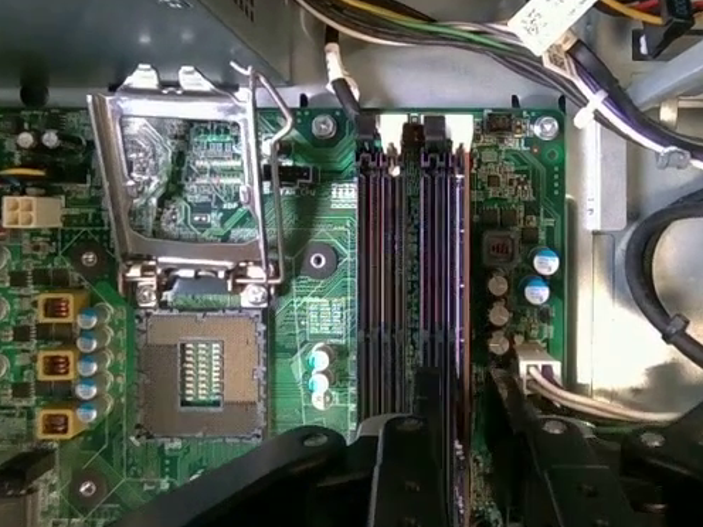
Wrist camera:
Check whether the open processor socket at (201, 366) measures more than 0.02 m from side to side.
yes
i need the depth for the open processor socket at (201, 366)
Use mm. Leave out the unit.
182
